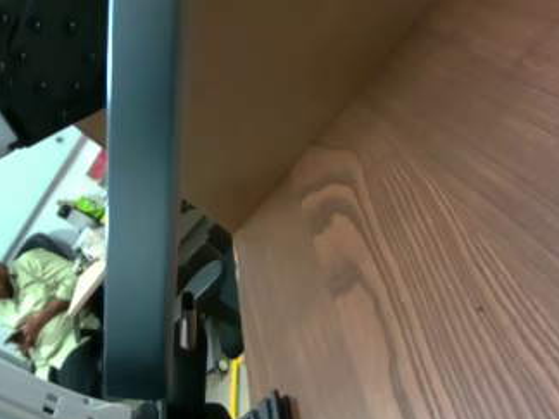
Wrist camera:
depth at the spot at (x=54, y=349) (m): 2.4
the spot at (x=47, y=316)-the spot at (x=256, y=238) closer to camera: spot at (x=256, y=238)
larger camera distance the spot at (x=283, y=102) or the spot at (x=21, y=306): spot at (x=21, y=306)
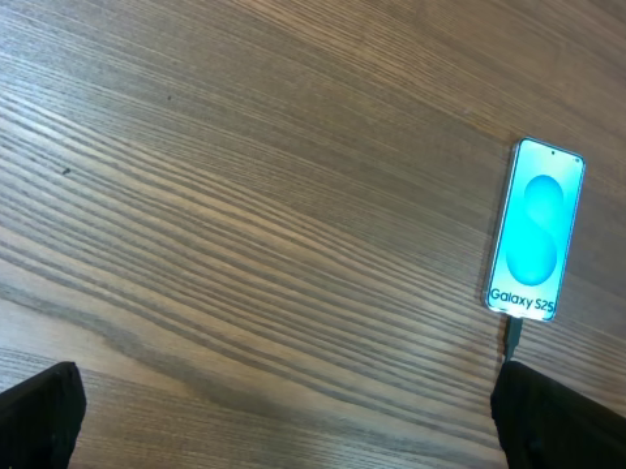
depth at the spot at (x=260, y=369) (m): 0.3
the spot at (x=127, y=76)-the spot at (x=389, y=404) closer to camera: spot at (x=127, y=76)
